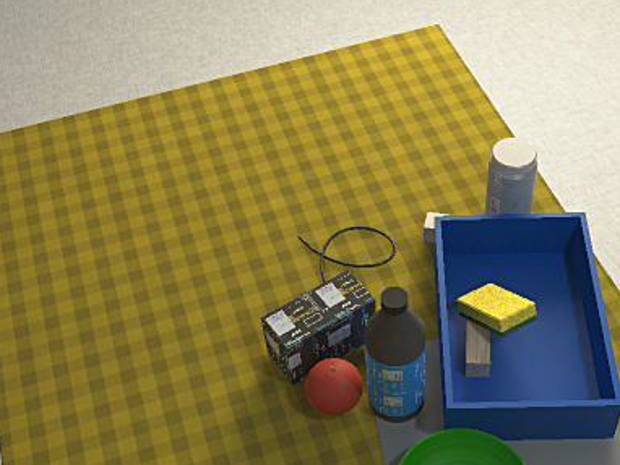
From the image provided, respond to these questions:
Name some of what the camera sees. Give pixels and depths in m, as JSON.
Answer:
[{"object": "jar", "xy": [512, 177], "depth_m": 1.266}, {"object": "sponge", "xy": [497, 310], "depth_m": 1.157}]

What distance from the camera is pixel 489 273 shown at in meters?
1.292

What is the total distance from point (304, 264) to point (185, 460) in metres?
0.331

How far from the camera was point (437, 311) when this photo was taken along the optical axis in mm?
1249

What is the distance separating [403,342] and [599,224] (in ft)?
4.867

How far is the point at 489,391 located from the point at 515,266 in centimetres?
20.7

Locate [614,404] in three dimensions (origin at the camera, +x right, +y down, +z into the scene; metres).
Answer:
(0.344, 0.194, 1.056)

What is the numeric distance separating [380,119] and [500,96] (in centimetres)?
129.7

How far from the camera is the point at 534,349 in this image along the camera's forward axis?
1.201 meters

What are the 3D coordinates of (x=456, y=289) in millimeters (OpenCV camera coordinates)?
(198, 76, 1277)

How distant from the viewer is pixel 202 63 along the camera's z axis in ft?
9.631

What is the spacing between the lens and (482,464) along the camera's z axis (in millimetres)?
1088

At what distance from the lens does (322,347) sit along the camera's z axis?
3.881 feet

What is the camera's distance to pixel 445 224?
127.2cm

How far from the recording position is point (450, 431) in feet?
3.569
